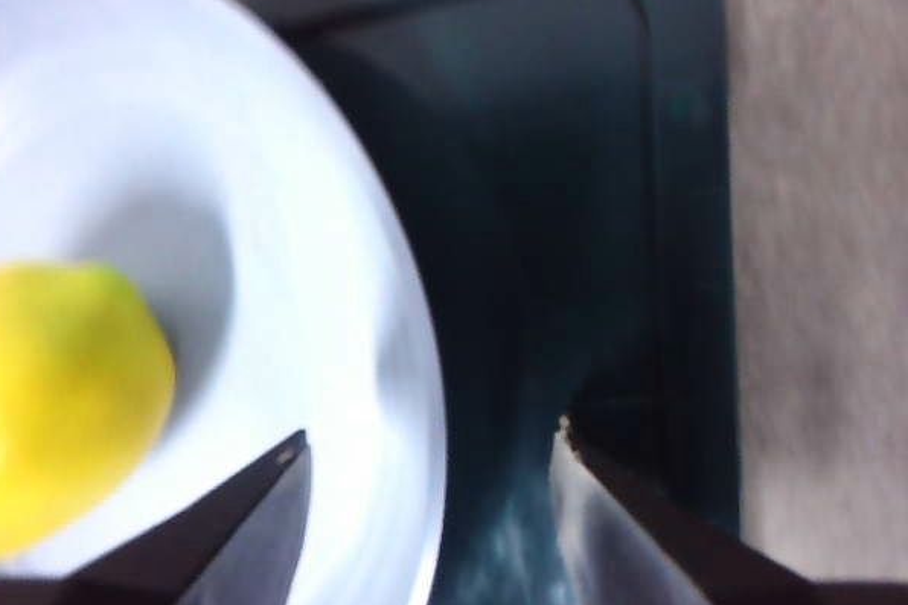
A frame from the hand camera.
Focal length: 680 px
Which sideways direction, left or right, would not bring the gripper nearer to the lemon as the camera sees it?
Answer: right
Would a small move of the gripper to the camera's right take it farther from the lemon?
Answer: yes
